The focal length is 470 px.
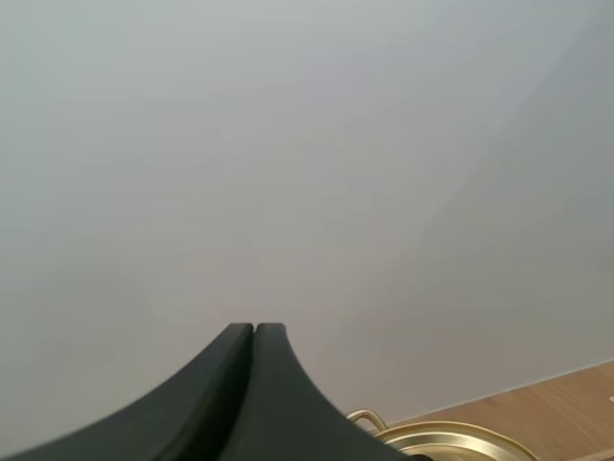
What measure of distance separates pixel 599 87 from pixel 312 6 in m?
0.31

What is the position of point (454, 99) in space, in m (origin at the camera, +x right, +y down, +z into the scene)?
(0.151, -0.135, 0.474)

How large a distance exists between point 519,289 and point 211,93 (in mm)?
392

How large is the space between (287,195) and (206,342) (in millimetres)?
183

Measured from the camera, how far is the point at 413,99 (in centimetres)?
47.1

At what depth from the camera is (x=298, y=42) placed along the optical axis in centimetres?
45.0

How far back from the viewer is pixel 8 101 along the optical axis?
437 mm

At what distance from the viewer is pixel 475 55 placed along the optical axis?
0.47m

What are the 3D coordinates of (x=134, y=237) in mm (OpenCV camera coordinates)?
(-176, 7, 473)

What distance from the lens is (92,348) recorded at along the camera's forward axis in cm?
49.3

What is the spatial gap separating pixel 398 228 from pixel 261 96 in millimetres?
196

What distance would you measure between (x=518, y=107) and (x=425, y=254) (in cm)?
18.2

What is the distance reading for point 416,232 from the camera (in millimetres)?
497

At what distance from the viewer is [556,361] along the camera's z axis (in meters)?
0.54

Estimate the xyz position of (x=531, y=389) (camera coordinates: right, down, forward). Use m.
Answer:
(0.256, 0.181, 0.529)

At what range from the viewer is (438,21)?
1.503ft

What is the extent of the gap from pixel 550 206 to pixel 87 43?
502 millimetres

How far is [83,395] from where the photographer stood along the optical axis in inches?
19.75
